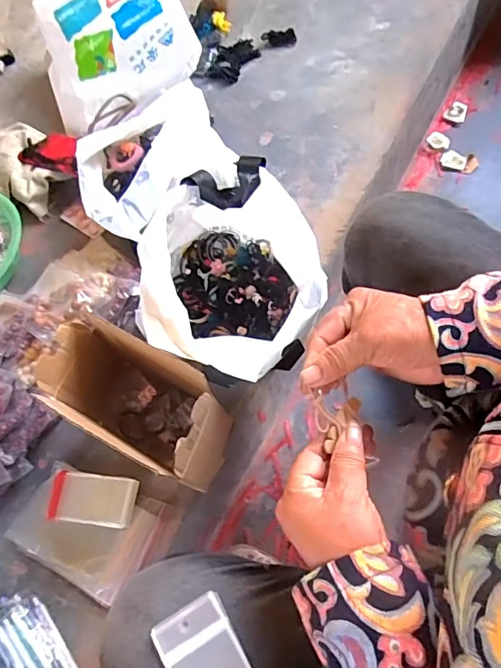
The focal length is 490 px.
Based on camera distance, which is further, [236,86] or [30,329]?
[236,86]

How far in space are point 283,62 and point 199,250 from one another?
0.476 m

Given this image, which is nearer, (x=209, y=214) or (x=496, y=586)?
(x=496, y=586)

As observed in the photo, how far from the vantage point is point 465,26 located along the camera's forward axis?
1021mm

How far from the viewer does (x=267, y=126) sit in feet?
3.045

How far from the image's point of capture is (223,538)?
814 millimetres

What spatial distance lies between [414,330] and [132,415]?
1.569 feet

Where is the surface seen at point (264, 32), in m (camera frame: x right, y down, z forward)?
(0.029, -0.615, 1.020)

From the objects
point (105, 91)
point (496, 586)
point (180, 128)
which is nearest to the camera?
point (496, 586)

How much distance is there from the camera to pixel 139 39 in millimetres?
875

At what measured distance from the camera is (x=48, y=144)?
3.129ft

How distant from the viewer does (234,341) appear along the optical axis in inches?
26.27

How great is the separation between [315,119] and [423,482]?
2.470 ft

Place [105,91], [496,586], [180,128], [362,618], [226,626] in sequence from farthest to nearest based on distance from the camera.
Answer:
[105,91]
[180,128]
[226,626]
[362,618]
[496,586]

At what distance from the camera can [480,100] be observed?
1.116 meters

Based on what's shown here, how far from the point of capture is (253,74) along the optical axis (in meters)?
0.981

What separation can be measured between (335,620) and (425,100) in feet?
3.158

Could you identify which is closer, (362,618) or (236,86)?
(362,618)

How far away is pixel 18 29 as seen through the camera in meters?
1.202

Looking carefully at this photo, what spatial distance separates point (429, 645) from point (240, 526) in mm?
593

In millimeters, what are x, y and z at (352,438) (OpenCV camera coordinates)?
(72, 73, 340)

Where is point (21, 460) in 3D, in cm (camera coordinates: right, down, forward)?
(-32.2, 17.9, 70.2)

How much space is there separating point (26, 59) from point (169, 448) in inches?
38.53
